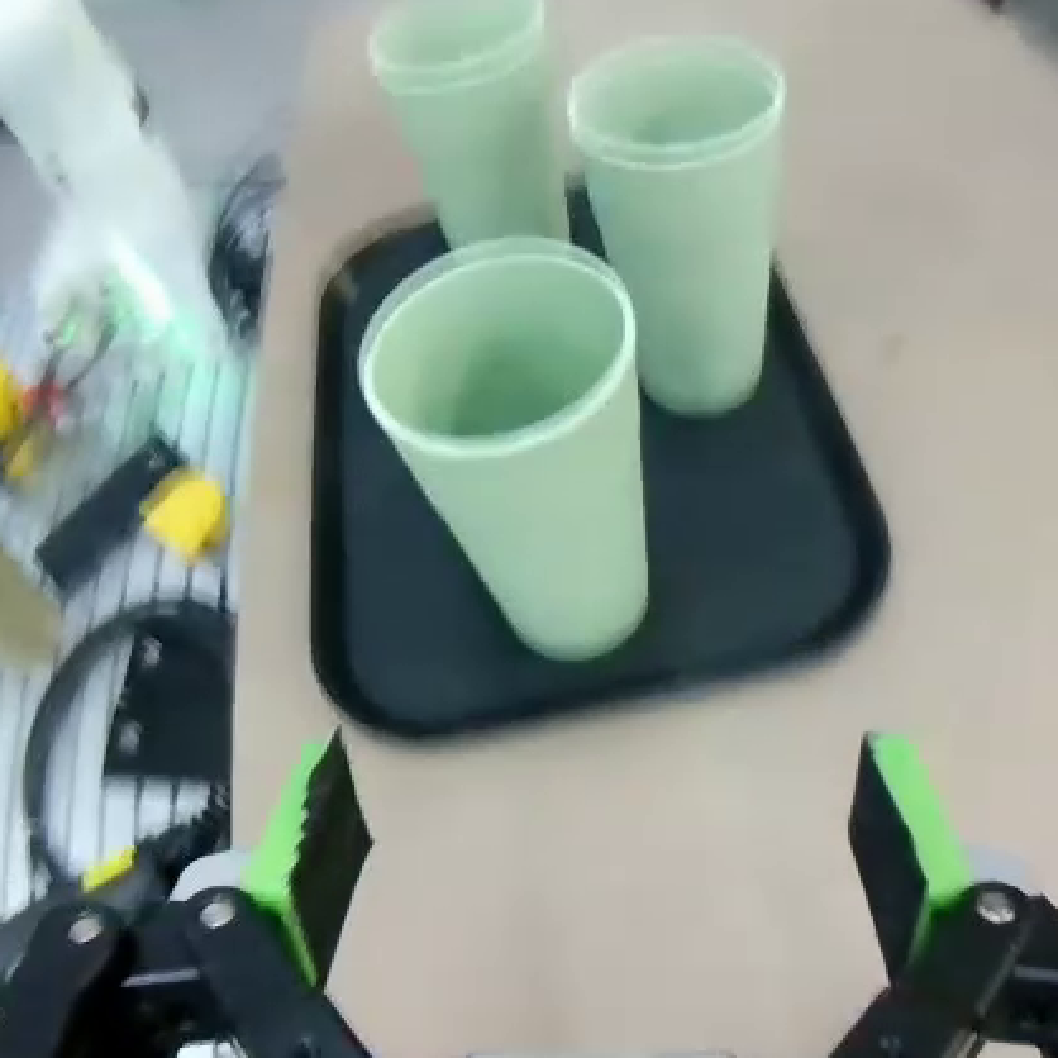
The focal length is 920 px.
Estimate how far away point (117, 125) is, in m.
0.646
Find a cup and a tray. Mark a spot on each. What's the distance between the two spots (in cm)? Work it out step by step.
Cup: at (672, 115), depth ≈ 39.0 cm
Tray: at (768, 532), depth ≈ 41.1 cm
Gap across the image ≈ 19.4 cm
Depth gap = 41.1 - 39.0 = 2.1 cm
Total distance = √(gap across the image² + depth gap²) = √(19.4² + 2.1²) = 19.5 cm
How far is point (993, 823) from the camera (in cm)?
32.6
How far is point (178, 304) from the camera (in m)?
0.765
